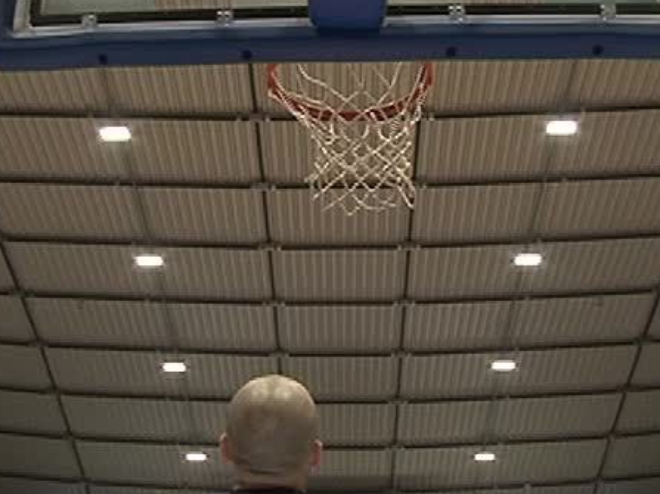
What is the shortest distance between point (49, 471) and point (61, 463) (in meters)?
0.52

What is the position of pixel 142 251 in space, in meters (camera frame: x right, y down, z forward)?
(-2.99, 0.07, 21.06)

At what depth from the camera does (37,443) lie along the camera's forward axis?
26902mm

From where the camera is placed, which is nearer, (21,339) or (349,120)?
(349,120)

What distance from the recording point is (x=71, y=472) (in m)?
28.1

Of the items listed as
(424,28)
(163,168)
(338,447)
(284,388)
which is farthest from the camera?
(338,447)

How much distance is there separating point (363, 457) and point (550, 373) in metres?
4.82

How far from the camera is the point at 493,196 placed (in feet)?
64.6

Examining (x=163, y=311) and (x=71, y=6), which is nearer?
(x=71, y=6)

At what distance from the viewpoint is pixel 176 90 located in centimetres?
1736

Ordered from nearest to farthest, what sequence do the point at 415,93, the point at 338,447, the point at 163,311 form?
the point at 415,93, the point at 163,311, the point at 338,447

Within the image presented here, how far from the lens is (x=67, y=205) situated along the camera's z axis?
20.0 metres

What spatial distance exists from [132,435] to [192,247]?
23.1 ft

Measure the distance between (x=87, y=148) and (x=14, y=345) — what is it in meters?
6.32

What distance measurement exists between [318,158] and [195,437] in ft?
34.7

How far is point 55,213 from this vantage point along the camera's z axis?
20.2 metres

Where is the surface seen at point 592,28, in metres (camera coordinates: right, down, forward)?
(1.27, -1.06, 6.46)

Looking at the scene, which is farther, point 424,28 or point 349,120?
point 349,120

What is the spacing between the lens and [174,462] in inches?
1095

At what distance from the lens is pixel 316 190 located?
18882 mm

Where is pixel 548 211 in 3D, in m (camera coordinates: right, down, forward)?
(3.29, -0.53, 20.11)

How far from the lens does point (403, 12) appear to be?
21.1ft

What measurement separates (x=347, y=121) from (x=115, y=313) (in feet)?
28.2
